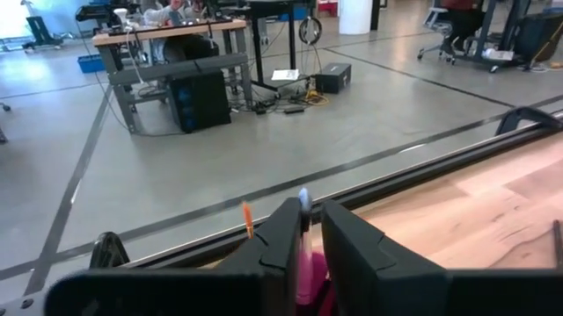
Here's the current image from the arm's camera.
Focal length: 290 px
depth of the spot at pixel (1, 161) Maybe 2.278 meters.
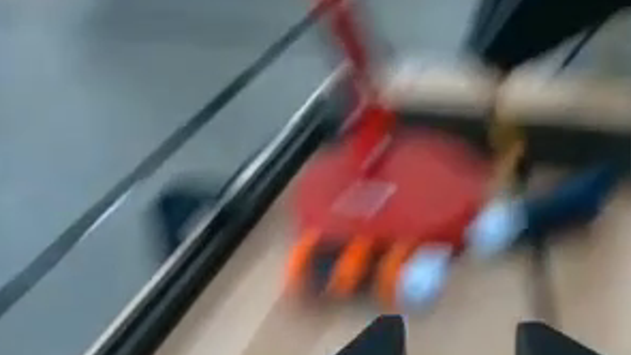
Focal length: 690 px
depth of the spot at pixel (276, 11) Maybe 3.368 meters.
